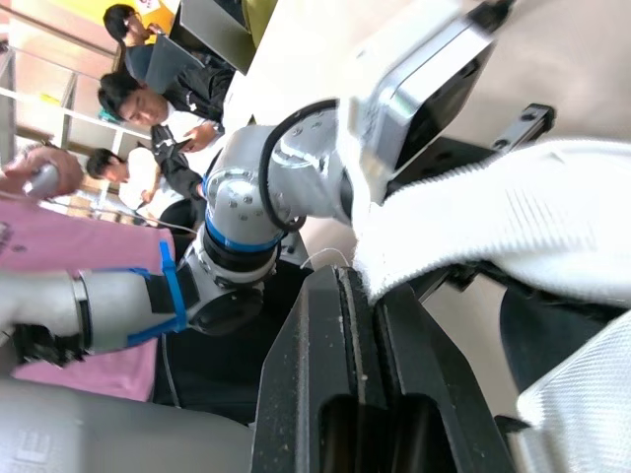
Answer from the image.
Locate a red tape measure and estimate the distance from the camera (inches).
I'd need a view that shows the red tape measure, and this one doesn't.
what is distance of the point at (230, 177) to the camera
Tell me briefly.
Looks like 9.3 inches.
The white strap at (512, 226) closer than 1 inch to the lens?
nope
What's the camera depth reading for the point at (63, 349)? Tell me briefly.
10.3 inches, roughly.
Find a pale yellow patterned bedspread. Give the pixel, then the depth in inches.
I can't find the pale yellow patterned bedspread in this picture.
